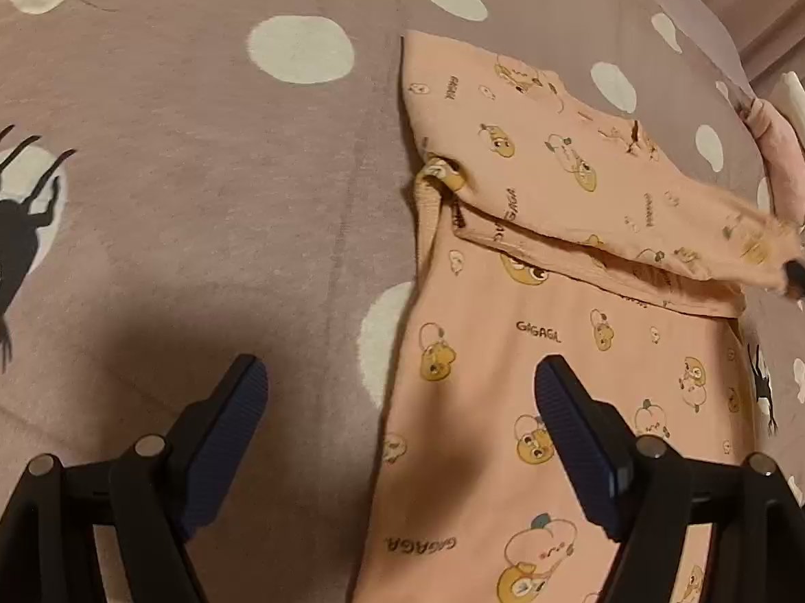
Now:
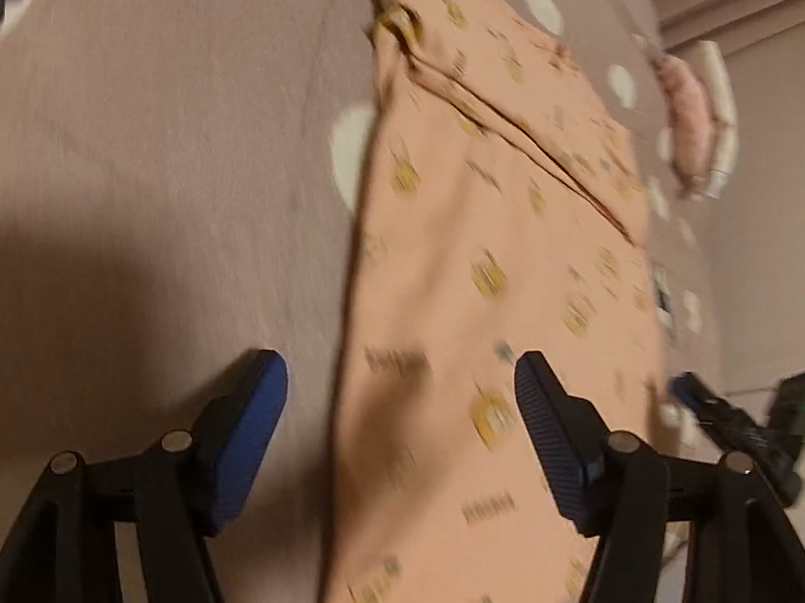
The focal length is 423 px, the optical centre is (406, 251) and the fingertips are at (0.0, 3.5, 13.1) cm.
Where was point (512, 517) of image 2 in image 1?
out of view
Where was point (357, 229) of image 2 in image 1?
[383, 428]
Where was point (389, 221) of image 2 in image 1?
[418, 414]
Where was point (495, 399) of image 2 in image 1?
[526, 572]
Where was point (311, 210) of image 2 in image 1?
[336, 414]
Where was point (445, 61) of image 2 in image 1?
[494, 204]
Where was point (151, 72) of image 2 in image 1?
[175, 294]
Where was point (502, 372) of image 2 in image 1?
[537, 544]
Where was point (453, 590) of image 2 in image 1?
out of view
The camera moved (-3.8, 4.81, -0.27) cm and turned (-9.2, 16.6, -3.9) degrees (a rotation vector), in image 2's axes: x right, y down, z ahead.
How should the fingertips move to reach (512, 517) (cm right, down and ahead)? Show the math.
Same point in image 1: out of view, so can't triangulate
Estimated depth ≈ 16.1 cm
Right of the camera ≈ 4.8 cm
Down from the camera ≈ 12.1 cm
Offset = (right, down, depth) - fingertips = (4.8, 12.1, 16.1) - (0.0, 3.5, 13.1) = (4.8, 8.6, 3.0) cm
Is that point where the fingertips would close? no
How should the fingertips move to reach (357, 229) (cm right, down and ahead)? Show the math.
Same point in image 1: (383, 428)
Lens distortion: too large to triangulate
Estimated depth ≈ 15.5 cm
Right of the camera = (x - centre x) · depth / focal length = (357 - 406) · 15.5 / 423 = -1.8 cm
Down from the camera = (y - centre y) · depth / focal length = (229 - 251) · 15.5 / 423 = -0.8 cm
Offset = (right, down, depth) - fingertips = (-1.8, -0.8, 15.5) - (0.0, 3.5, 13.1) = (-1.8, -4.3, 2.4) cm
Is that point where the fingertips would close? no
